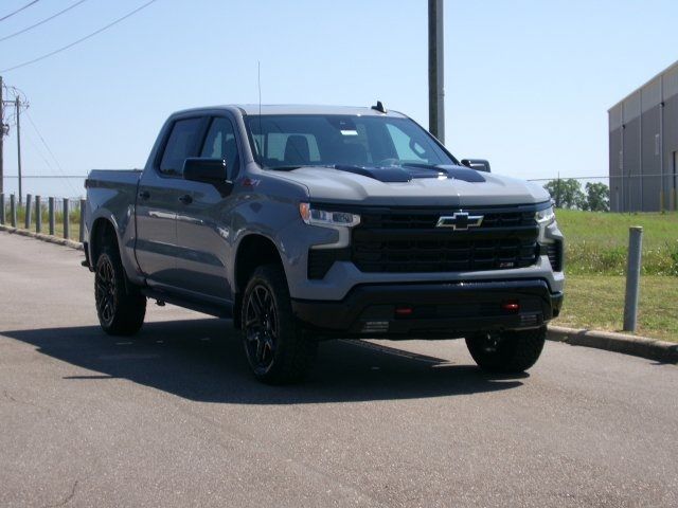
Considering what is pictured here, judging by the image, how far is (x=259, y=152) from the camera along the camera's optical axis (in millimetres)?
9664

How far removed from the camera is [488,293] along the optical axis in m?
8.49

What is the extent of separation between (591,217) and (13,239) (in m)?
14.6

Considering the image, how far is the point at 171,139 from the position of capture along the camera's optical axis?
11273 mm

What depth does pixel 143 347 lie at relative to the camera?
1116 centimetres

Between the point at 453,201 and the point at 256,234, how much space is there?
1.49 meters

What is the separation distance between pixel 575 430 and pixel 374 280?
5.55 feet

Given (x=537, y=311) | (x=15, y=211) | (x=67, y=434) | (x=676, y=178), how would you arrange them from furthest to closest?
(x=676, y=178)
(x=15, y=211)
(x=537, y=311)
(x=67, y=434)

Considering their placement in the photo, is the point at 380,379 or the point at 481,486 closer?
the point at 481,486

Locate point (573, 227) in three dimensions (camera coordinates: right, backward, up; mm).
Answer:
(5747, -30812, 662)

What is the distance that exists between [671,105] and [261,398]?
177 ft

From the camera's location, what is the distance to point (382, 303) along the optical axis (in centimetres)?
827

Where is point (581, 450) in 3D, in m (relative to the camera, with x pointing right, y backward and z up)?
(1.32, -6.86, -1.07)

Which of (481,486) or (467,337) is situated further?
(467,337)

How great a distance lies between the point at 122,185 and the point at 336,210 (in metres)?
3.96

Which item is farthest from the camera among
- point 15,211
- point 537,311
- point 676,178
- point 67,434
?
point 676,178

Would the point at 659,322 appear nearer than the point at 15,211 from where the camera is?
Yes

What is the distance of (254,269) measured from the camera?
9.30 meters

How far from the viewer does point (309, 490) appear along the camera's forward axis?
19.6 feet

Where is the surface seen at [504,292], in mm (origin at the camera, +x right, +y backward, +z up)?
(1128, -8562, -263)

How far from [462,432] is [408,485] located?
4.26 feet

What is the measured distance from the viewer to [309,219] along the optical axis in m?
8.39

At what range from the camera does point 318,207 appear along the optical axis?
8375 mm
